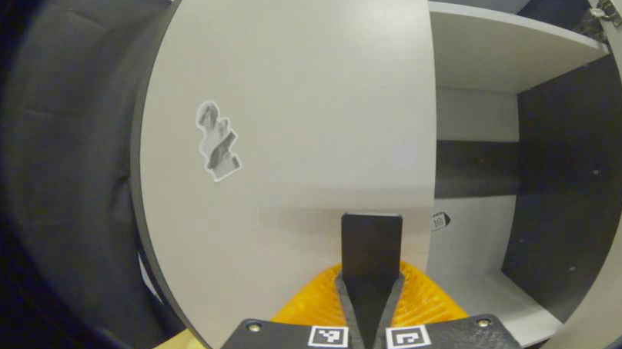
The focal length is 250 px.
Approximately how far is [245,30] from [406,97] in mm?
134

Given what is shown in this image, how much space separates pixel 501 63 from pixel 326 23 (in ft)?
0.842

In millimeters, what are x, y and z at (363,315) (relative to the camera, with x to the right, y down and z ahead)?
(22, 87, 110)

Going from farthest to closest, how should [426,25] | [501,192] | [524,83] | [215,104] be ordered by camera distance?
1. [501,192]
2. [524,83]
3. [215,104]
4. [426,25]

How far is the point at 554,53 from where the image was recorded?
14.2 centimetres

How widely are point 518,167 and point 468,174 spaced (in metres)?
0.111

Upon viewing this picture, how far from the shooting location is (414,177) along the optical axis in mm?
133

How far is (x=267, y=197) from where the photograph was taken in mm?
161

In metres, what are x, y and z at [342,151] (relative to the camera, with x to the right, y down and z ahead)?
(0.019, -0.015, 0.144)

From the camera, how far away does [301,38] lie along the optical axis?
5.62 inches

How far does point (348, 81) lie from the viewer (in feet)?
0.451

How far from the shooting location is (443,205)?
1.281 feet

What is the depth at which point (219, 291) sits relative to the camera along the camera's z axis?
19.0 centimetres

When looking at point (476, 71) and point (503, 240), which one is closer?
point (476, 71)

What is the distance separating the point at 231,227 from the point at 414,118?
152 millimetres

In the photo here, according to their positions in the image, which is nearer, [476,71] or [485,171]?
[476,71]

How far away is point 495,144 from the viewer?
0.344m

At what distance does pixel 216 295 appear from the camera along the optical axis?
7.60 inches

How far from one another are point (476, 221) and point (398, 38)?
0.411 metres

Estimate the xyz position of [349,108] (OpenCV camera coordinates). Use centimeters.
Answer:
(2.2, -4.4, 13.9)

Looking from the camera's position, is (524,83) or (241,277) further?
(524,83)

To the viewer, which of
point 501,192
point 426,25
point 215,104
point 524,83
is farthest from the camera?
point 501,192

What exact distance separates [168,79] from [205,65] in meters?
0.048
